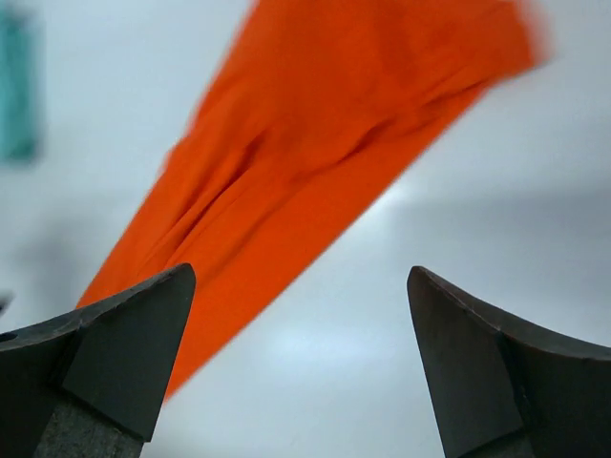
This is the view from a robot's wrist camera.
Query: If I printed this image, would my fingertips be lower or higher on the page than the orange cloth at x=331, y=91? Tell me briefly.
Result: In the image, the fingertips appear lower than the orange cloth at x=331, y=91.
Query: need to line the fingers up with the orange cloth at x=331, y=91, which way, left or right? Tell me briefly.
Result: Should be right.
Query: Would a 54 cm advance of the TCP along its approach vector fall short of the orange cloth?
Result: No.
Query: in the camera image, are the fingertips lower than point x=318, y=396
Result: No.
